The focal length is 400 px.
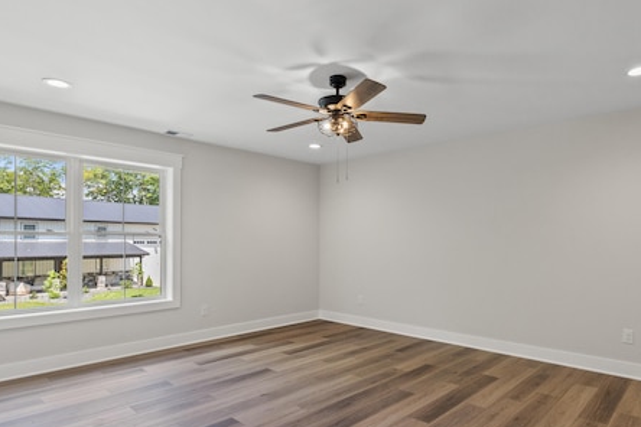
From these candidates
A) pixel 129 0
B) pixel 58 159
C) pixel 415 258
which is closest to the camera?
pixel 129 0

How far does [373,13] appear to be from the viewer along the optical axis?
2.31 metres

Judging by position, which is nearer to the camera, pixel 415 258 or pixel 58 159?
pixel 58 159

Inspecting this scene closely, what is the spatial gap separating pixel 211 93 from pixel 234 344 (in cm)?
292

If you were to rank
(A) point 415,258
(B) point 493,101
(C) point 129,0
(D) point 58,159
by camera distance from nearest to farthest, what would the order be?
(C) point 129,0 < (B) point 493,101 < (D) point 58,159 < (A) point 415,258

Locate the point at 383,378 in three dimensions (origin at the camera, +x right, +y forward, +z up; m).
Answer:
(0.58, 3.58, -1.53)

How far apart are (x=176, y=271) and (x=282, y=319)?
175 cm

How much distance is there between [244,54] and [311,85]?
2.10 ft

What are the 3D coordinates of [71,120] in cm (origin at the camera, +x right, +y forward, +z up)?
(-246, 437, 90)

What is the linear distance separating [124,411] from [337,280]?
3693 mm

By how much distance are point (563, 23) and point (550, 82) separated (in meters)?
0.93

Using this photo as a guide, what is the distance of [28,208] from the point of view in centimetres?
419

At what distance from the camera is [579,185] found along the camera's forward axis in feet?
12.8

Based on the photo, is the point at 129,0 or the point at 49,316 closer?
the point at 129,0

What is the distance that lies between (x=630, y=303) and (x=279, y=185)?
14.8 feet

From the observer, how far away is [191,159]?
17.1 ft

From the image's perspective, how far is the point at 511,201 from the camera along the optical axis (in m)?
4.41

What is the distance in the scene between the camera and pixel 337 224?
6.32 meters

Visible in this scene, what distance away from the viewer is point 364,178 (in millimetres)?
5968

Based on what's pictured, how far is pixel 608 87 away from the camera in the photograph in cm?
316

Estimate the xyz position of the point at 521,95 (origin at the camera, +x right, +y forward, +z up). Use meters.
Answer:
(1.73, 3.42, 1.00)

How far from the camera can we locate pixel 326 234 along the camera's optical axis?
647cm

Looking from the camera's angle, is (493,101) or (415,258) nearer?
(493,101)
